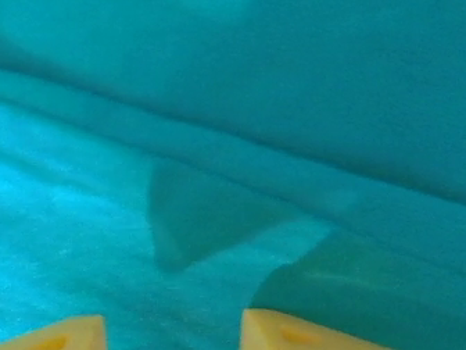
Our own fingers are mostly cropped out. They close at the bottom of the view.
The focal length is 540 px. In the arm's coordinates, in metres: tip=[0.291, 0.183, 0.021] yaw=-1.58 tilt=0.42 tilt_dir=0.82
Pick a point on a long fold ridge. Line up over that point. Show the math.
Long fold ridge: pixel (180, 134)
Spot straight below the gripper: (180, 329)
Error right in the picture ~ 0.002 m
Error up in the picture ~ 0.036 m
Picture right, in the arm's axes = (cos(yaw), sin(yaw)) = (cos(-1.58), sin(-1.58)) = (-0.009, -1.000)
Picture up, in the arm's axes = (-sin(yaw), cos(yaw)) = (1.000, -0.009)
Move = error right * picture right + error up * picture up = 0.002 * (-0.009, -1.000) + 0.036 * (1.000, -0.009) = (0.036, -0.002) m
Target = tip + move = (0.291, 0.183) + (0.036, -0.002) = (0.327, 0.181) m
Length of the move = sqrt(0.036**2 + (-0.002)**2) = 0.036 m
Lined up already (within 0.02 m)? 0.036 >= 0.02, so no
